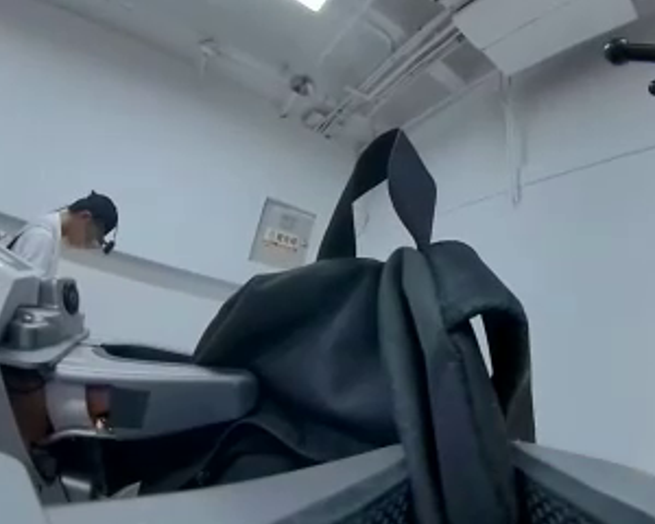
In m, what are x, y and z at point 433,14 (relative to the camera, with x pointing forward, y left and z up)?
(1.810, -0.533, 1.614)

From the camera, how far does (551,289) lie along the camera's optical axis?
119.9 centimetres

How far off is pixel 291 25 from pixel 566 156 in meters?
1.994

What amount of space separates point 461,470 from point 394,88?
105.81 inches

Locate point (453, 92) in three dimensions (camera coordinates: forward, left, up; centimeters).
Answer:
(223.9, -84.8, 130.5)

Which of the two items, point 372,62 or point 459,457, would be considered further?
point 372,62

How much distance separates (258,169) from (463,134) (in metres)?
1.608

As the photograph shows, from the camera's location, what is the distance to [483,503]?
69 millimetres

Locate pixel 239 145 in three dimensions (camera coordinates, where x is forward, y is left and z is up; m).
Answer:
(2.713, 0.724, 0.898)

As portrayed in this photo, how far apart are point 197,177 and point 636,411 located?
9.674ft

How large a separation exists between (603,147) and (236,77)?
8.755 ft

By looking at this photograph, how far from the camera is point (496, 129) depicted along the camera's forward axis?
1791 mm

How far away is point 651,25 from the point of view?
915 millimetres

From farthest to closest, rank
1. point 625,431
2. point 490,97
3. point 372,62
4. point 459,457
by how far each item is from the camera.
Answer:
point 372,62 > point 490,97 > point 625,431 > point 459,457

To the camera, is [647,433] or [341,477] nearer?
[341,477]

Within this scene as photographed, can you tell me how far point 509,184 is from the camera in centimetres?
158.4

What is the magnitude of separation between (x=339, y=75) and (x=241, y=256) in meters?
1.541

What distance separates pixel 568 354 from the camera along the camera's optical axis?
1.042 m

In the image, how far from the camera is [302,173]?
2.910 meters

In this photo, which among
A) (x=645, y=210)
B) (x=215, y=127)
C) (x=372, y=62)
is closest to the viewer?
(x=645, y=210)

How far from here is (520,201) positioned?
4.897 feet

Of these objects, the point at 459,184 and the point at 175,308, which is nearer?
the point at 459,184

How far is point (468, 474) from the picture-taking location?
7.3cm
